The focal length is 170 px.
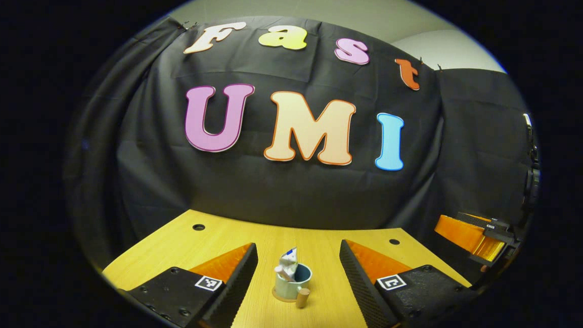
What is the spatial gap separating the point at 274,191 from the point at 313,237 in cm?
27.7

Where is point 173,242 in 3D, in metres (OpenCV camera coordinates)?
(-0.424, 0.301, 0.388)

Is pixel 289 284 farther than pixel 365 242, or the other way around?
pixel 365 242

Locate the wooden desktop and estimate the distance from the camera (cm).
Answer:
[324, 272], 38.3 cm

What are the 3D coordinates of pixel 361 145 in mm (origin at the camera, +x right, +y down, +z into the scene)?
(296, -92, 641)

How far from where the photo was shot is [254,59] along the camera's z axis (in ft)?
1.777

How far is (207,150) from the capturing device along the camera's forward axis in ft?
1.946

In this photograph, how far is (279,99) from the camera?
0.579 m

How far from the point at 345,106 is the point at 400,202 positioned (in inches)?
24.41

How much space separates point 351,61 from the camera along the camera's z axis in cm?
58.0

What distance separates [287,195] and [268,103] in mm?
431

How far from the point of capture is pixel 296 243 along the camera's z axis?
1.824 ft

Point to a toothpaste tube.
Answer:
(289,264)

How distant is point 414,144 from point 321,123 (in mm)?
504

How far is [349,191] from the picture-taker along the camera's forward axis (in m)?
0.666

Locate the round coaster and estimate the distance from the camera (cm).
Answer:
[279,295], 26.1 cm

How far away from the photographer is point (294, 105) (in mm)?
589

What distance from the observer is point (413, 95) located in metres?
0.608

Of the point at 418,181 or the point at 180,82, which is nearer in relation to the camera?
the point at 180,82

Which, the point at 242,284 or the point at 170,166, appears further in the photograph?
the point at 170,166
